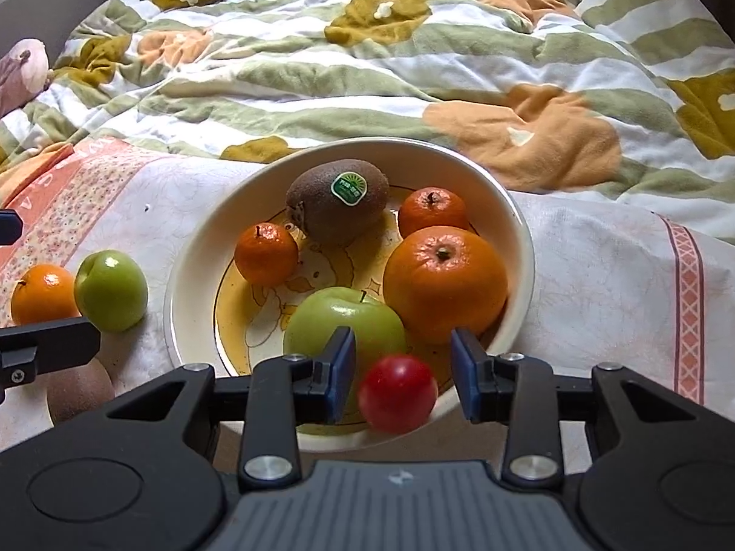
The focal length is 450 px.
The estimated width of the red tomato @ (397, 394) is 2.6 cm.
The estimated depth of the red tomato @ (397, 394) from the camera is 13.4 cm.
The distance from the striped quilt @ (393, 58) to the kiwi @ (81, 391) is 71.9 cm.
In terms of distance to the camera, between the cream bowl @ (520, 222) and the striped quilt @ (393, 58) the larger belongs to the striped quilt.
